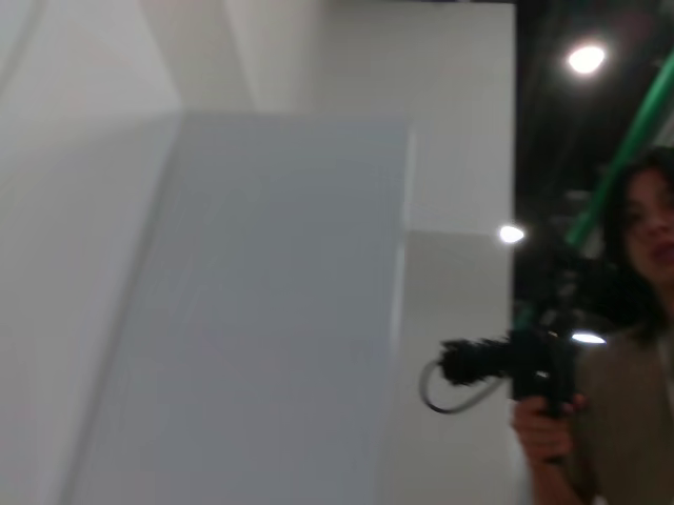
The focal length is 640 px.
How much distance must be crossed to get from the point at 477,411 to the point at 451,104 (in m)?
1.119

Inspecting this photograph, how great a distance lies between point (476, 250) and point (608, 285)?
35.03 inches

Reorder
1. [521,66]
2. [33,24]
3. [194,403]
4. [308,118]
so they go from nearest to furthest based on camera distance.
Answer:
[33,24] → [194,403] → [308,118] → [521,66]

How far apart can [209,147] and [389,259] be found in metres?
0.352

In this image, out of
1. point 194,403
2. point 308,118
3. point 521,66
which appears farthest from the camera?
point 521,66

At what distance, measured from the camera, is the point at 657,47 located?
3.214 m

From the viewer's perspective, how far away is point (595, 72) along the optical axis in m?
3.491

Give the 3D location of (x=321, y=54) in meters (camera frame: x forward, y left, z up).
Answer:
(2.476, 0.032, 0.775)

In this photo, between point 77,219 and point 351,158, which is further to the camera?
point 351,158

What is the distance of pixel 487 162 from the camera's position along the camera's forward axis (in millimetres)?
2214

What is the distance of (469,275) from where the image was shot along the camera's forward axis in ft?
6.643

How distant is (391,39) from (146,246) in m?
1.837

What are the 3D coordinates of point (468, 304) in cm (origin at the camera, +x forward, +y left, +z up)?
(198.6, -42.7, -15.3)

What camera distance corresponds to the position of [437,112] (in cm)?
233.7

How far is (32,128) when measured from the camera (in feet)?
2.218

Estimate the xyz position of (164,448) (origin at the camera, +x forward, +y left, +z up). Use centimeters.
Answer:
(81.2, 20.7, -24.4)

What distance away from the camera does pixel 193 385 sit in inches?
33.38

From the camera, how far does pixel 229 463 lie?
798 mm

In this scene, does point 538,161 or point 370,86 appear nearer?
point 370,86

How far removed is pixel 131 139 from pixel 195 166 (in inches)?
5.43

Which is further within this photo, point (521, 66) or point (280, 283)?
point (521, 66)

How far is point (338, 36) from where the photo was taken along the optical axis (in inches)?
99.42

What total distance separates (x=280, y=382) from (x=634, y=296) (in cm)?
65.1
